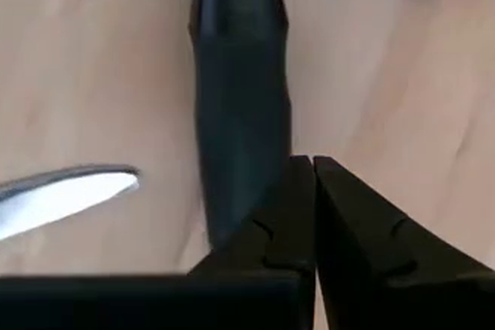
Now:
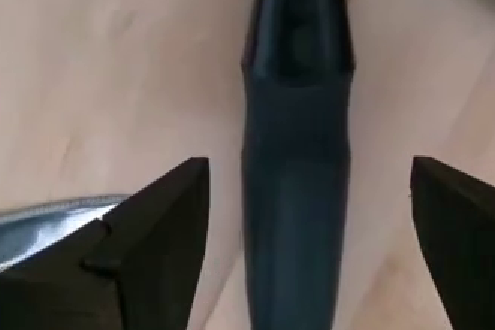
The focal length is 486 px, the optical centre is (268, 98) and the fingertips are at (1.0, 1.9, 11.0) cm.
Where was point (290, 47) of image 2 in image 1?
[232, 7]
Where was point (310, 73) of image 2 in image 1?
[250, 30]
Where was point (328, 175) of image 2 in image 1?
[273, 120]
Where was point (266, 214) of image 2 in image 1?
[221, 162]
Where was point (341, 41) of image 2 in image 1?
out of view
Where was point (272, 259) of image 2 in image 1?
[229, 207]
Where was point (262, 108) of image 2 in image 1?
[210, 65]
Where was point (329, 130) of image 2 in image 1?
[270, 79]
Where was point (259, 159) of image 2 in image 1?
[210, 111]
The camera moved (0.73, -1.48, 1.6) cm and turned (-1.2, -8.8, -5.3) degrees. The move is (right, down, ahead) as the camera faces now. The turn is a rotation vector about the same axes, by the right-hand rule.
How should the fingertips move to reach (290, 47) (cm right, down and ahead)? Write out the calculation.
Match in image 1: (232, 7)
Lens distortion: small
Without the rotation = (232, 7) rotated by (1.2, 8.8, 5.3) degrees = (316, -3)
Shift in y = -3 - 47 = -50 px
Pixels from centre = -3 - 98 = -101 px
Depth = (focal length · move down - pixels from centre · move ahead) / shift = (486 · (-1.48) - (-101) · 1.6) / (-50) = (-719.28 - (-161.6)) / (-50) = -557.68 / (-50) = 11.2 cm
Right of the camera = (x - centre x) · depth / focal length = (290 - 268) · 11.2 / 486 = 0.5 cm
Down from the camera = (y - centre y) · depth / focal length = (47 - 98) · 11.2 / 486 = -1.2 cm
Offset = (right, down, depth) - fingertips = (0.5, -1.2, 11.2) - (1.0, 1.9, 11.0) = (-0.5, -3.1, 0.2) cm
Between the fingers? no
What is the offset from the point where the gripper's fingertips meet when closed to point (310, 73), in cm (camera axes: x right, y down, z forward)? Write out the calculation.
Match in image 1: (250, 30)
Lens distortion: small
Without the rotation = (250, 30) rotated by (1.2, 8.8, 5.3) degrees = (332, 21)
Shift in y = 21 - 73 = -52 px
Pixels from centre = 21 - 98 = -77 px
Depth = (focal length · move down - pixels from centre · move ahead) / shift = (486 · (-1.48) - (-77) · 1.6) / (-52) = (-719.28 - (-123.2)) / (-52) = -596.08 / (-52) = 11.5 cm
Right of the camera = (x - centre x) · depth / focal length = (310 - 268) · 11.5 / 486 = 1.0 cm
Down from the camera = (y - centre y) · depth / focal length = (73 - 98) · 11.5 / 486 = -0.6 cm
Offset = (right, down, depth) - fingertips = (1.0, -0.6, 11.5) - (1.0, 1.9, 11.0) = (0.0, -2.5, 0.5) cm
Between the fingers? no
